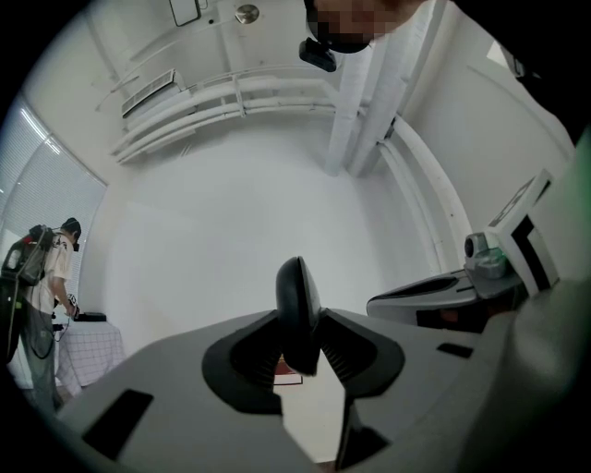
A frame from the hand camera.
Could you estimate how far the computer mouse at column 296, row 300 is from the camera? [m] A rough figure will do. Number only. 0.09
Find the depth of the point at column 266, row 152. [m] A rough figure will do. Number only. 1.17
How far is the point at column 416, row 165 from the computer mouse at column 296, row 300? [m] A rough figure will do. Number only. 0.90
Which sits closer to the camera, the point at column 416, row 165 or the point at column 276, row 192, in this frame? point at column 416, row 165
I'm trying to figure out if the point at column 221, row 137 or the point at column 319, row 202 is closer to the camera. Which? point at column 319, row 202
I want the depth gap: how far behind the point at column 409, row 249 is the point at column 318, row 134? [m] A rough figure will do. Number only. 0.43
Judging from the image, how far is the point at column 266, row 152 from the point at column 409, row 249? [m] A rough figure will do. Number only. 1.46
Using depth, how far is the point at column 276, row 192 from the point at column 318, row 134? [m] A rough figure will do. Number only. 0.92
